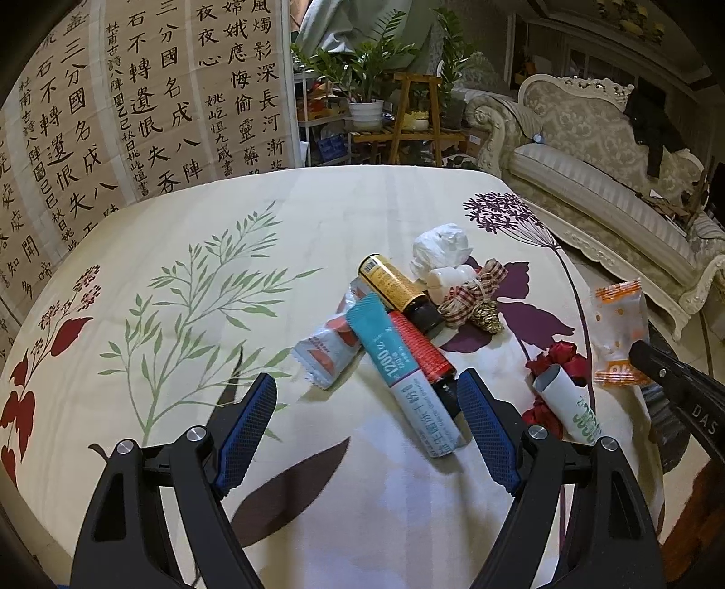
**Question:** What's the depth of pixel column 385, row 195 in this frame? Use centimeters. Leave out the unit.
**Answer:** 31.2

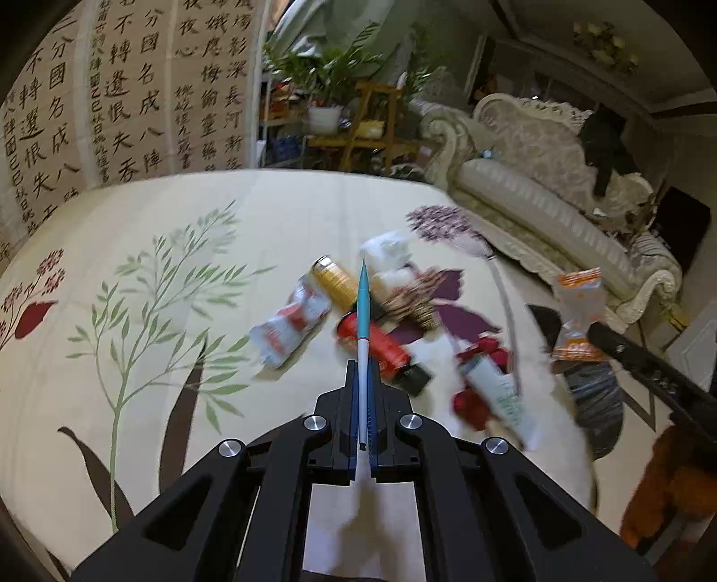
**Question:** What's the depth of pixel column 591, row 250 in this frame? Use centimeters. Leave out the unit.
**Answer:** 106.8

